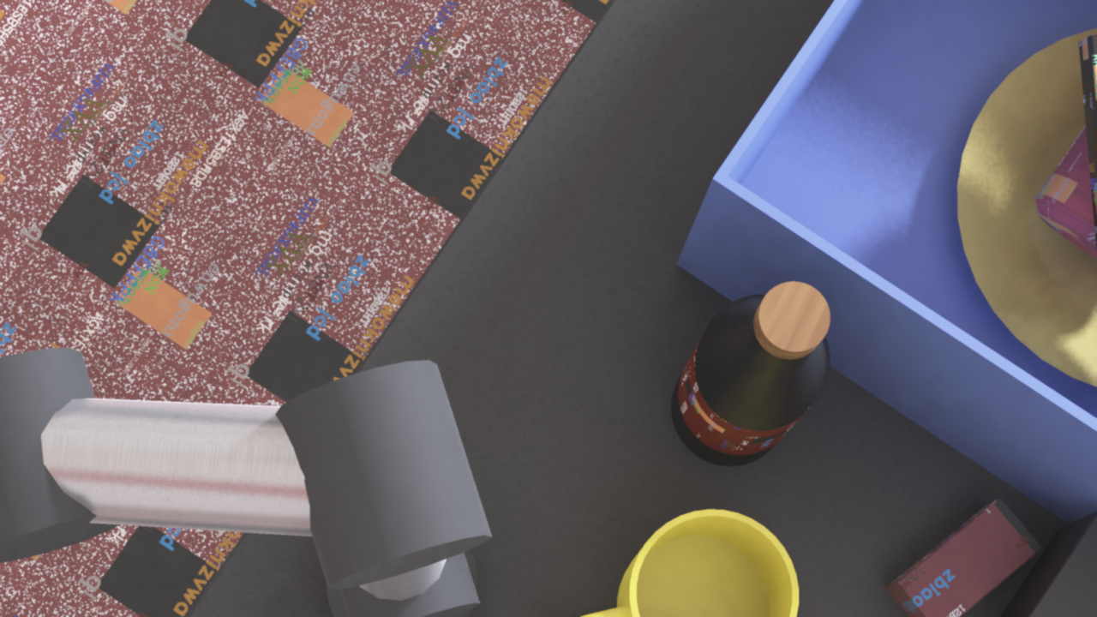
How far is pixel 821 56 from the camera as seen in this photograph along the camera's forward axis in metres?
1.182

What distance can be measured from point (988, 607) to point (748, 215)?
26.3 cm

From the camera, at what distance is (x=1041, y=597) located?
1.123 metres

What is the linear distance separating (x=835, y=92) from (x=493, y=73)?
3.284ft

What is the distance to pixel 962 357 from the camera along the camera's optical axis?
42.17 inches

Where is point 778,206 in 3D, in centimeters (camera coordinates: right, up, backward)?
(12.0, 5.3, -123.4)

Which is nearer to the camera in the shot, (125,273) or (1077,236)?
(1077,236)

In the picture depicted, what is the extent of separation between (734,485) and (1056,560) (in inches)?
6.51

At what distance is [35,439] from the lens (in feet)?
2.649

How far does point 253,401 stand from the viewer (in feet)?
7.047

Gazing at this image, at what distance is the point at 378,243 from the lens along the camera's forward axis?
7.164 ft

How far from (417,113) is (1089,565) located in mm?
1188

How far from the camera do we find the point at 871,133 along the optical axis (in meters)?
1.244

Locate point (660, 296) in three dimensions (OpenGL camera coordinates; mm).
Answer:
(58, 6, -1224)

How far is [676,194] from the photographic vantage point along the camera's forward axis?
1236 millimetres

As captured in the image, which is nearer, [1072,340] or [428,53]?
[1072,340]

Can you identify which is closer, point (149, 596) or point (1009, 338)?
point (1009, 338)
